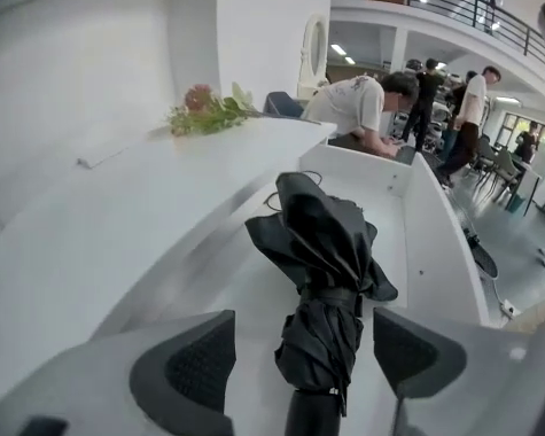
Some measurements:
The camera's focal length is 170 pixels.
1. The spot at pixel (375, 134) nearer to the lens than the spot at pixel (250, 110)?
No
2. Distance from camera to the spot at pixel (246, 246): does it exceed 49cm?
No
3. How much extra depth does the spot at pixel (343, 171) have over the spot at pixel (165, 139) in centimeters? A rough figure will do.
Around 8cm
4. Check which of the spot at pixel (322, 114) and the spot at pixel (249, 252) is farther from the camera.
The spot at pixel (322, 114)
